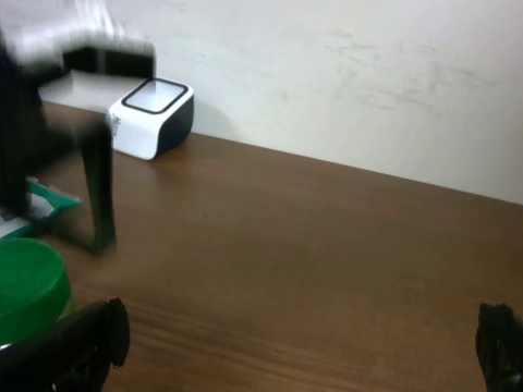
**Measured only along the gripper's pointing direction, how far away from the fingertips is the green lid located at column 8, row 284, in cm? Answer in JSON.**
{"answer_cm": 8.1}

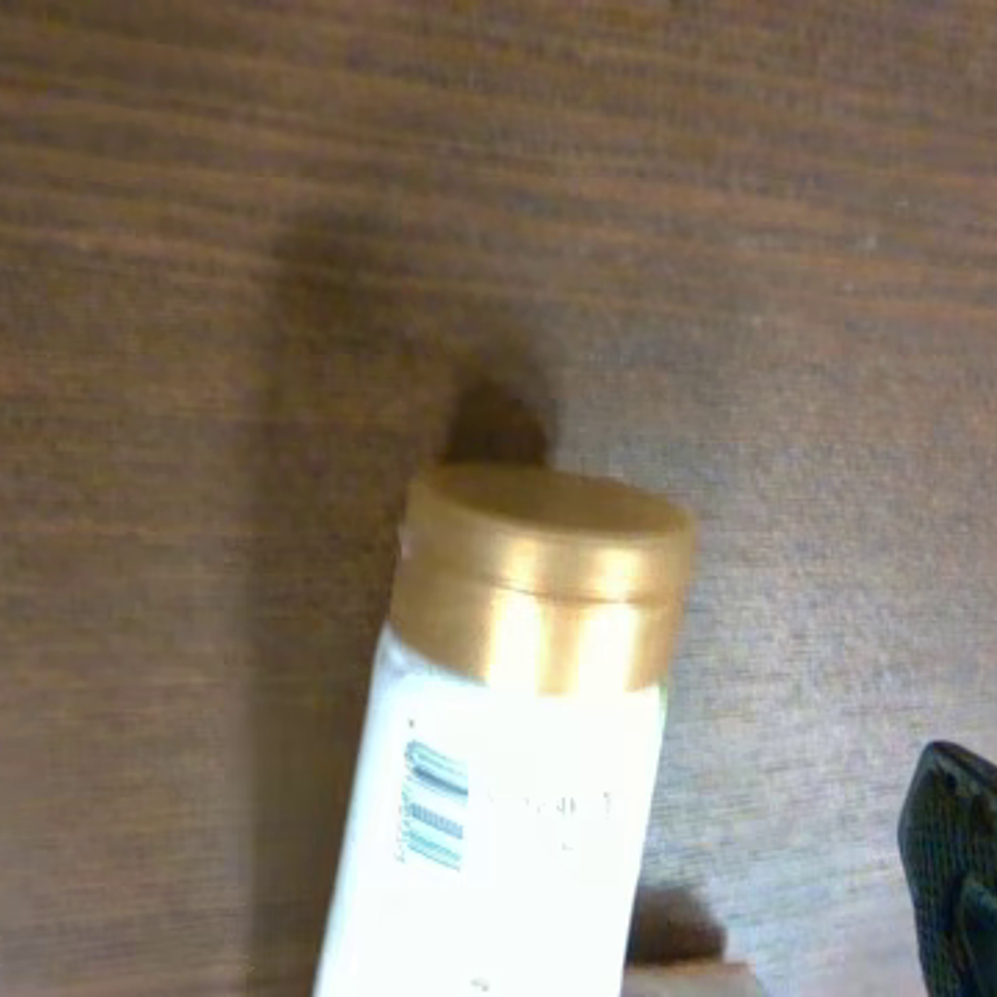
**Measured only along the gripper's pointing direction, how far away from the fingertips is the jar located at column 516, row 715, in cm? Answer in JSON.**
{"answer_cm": 3.8}

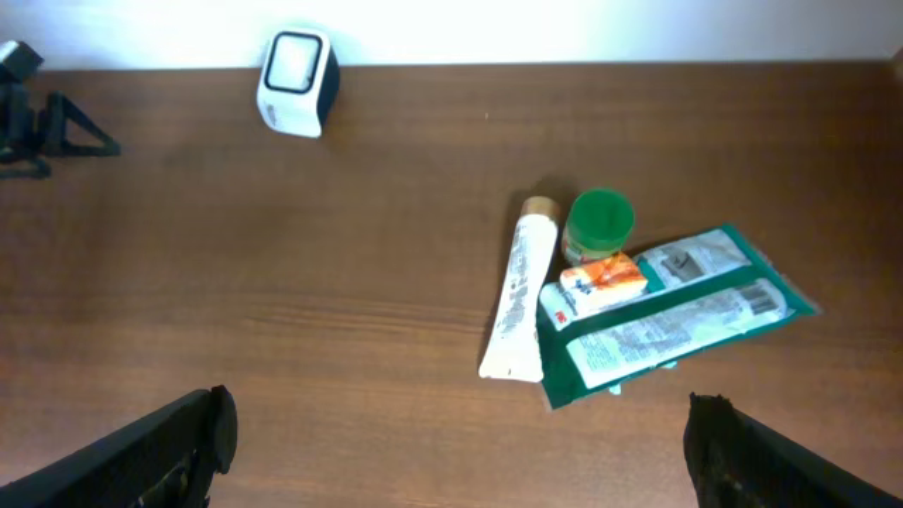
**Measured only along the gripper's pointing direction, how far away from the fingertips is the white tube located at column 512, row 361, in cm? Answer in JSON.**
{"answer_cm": 31.0}

